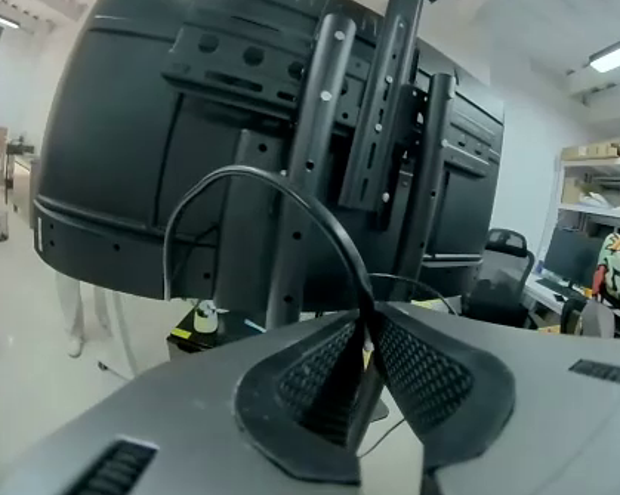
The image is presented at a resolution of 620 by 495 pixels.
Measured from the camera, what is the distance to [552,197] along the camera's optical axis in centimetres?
137.6

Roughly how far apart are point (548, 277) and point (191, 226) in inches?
99.08

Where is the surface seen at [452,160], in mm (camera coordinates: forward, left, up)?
(373, -290, 173)

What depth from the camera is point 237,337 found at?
1.073 meters

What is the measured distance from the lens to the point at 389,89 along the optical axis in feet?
0.961

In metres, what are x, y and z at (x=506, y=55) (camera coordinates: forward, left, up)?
(0.993, -1.699, 1.670)

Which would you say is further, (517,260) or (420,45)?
(517,260)

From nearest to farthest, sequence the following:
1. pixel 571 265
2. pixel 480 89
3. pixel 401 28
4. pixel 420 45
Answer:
pixel 401 28, pixel 420 45, pixel 480 89, pixel 571 265

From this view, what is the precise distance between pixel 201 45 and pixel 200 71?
0.137 ft

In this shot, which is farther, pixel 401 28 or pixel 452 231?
pixel 452 231

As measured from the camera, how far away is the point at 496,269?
1.358 meters

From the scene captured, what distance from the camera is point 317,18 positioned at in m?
0.306

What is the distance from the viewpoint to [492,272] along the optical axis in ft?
4.503

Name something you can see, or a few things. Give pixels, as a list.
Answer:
- thin black cable (238,169)

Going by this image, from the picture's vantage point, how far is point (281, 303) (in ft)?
1.065

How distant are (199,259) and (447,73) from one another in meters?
0.740

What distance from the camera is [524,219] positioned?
142.5 centimetres

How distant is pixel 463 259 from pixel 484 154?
331mm
